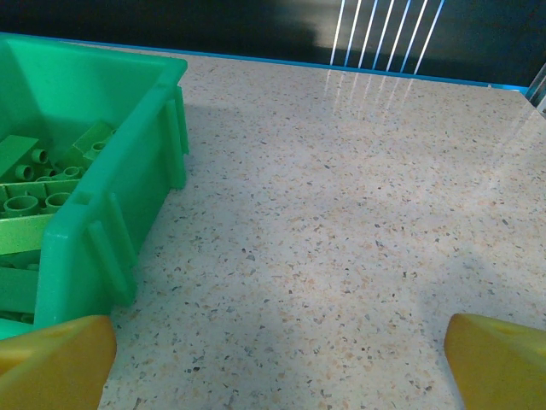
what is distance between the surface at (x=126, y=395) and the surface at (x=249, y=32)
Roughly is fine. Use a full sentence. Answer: The vector from the surface at (x=126, y=395) to the surface at (x=249, y=32) has a length of 16 in.
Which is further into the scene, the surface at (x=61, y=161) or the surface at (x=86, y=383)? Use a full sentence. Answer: Given the surface at (x=61, y=161) and the surface at (x=86, y=383), the farther one from the lens is the surface at (x=61, y=161).
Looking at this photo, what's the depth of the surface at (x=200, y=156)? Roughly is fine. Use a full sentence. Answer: Looking through the camera, the surface at (x=200, y=156) is about 11 in away.
